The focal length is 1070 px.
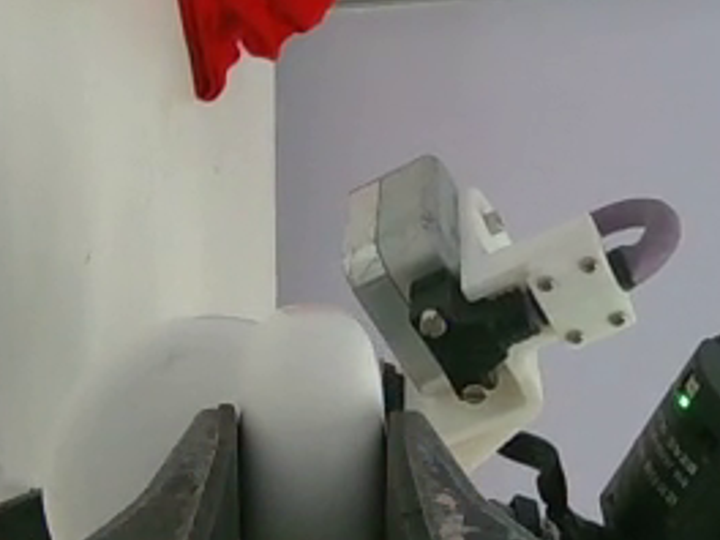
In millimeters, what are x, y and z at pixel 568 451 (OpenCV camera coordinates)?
(162, 142, 834)

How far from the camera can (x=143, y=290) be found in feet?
1.633

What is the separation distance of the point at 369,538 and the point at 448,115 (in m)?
0.766

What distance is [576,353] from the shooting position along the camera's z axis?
2.764 ft

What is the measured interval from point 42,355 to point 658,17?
0.651 metres

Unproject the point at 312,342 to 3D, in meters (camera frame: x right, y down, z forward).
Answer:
(-0.006, 0.010, 0.142)

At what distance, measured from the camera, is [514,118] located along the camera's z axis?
0.875 m

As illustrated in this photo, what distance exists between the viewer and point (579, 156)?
2.834 ft

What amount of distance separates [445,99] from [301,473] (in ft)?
2.534

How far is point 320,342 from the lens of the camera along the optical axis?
0.143 m

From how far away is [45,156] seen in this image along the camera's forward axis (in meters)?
0.393

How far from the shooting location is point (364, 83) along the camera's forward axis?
2.938ft

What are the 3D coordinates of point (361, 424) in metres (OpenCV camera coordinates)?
(0.000, 0.020, 0.138)

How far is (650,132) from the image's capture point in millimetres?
860

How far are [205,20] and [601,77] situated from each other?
1.290 feet

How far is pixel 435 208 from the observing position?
226mm
